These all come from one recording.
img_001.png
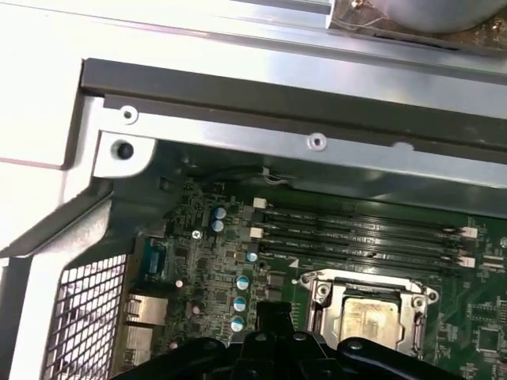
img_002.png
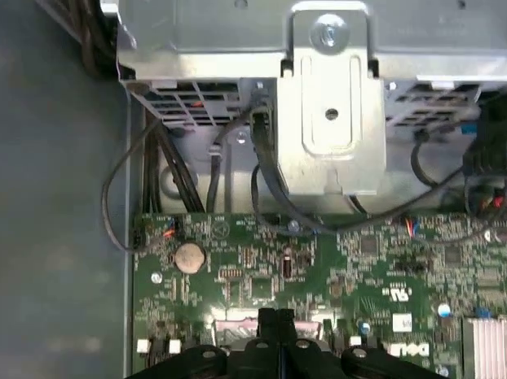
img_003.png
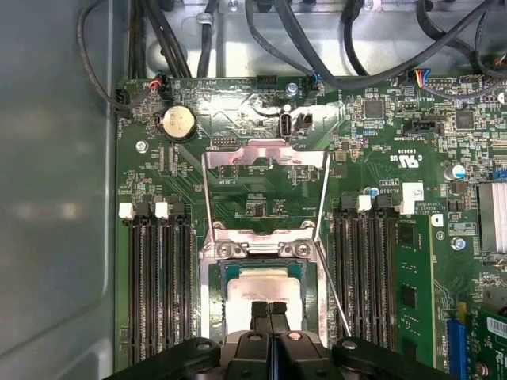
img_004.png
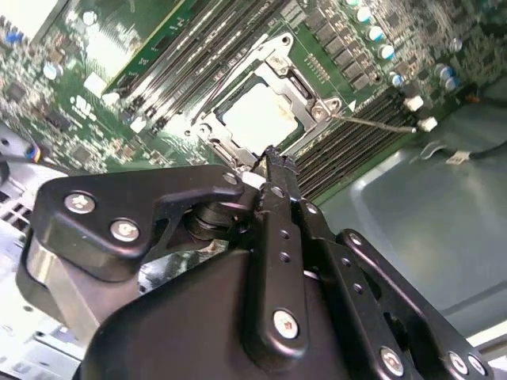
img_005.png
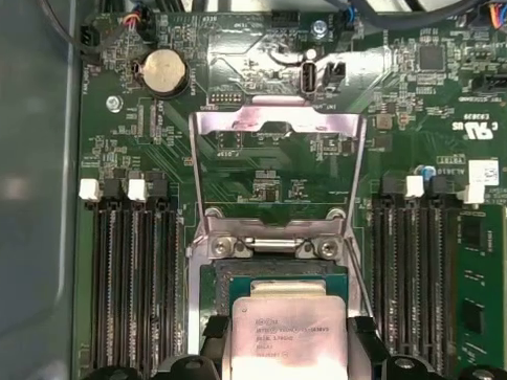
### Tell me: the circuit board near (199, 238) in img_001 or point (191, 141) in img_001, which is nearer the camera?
Point (191, 141) in img_001.

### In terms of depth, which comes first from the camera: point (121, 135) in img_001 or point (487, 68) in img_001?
Point (121, 135) in img_001.

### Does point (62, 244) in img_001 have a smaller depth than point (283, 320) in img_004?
No.

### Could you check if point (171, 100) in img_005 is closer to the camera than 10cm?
No.

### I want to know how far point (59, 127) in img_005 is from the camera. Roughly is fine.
About 18cm.

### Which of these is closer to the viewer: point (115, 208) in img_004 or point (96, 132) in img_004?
Point (115, 208) in img_004.

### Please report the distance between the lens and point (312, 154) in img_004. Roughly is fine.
About 24cm.

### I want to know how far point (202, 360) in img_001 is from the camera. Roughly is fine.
About 10cm.

